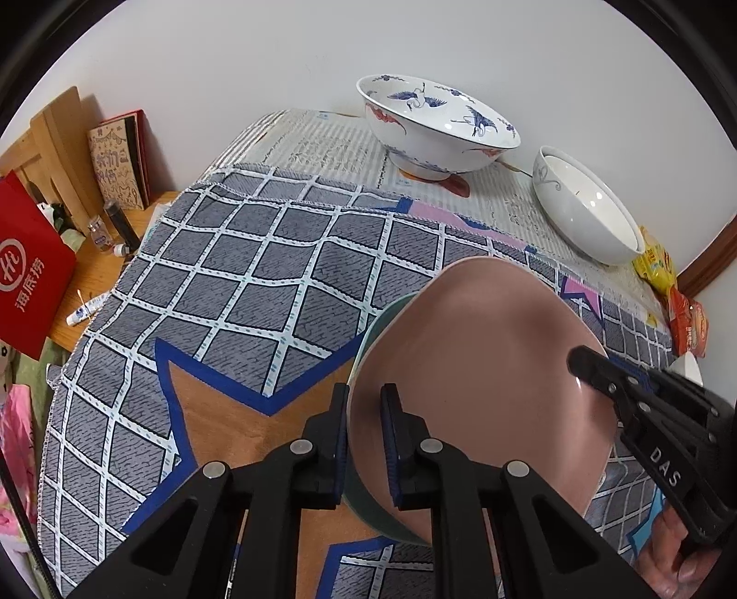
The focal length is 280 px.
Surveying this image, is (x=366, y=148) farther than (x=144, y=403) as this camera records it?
Yes

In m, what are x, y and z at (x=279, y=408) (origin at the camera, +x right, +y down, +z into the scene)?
(-0.043, 0.044, 0.135)

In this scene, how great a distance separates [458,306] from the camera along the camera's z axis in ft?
0.459

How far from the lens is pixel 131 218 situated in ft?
1.318

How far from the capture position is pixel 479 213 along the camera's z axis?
0.859 ft

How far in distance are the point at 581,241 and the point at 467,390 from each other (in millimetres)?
257

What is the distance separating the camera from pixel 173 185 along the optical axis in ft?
1.472

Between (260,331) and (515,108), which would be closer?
(260,331)

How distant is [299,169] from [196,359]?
0.670ft

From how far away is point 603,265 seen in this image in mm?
276

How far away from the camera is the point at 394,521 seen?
0.316 feet

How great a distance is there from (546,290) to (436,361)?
77 mm

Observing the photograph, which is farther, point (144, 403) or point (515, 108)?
point (515, 108)

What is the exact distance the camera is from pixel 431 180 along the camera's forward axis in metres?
0.276

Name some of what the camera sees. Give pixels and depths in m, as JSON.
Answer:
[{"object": "pink plate", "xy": [474, 368], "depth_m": 0.140}, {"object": "green dish", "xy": [369, 507], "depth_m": 0.098}]

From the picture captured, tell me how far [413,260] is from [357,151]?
0.174 meters

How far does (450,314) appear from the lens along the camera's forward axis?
0.138m

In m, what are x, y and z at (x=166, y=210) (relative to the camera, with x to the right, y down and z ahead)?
(-0.172, -0.096, 0.190)
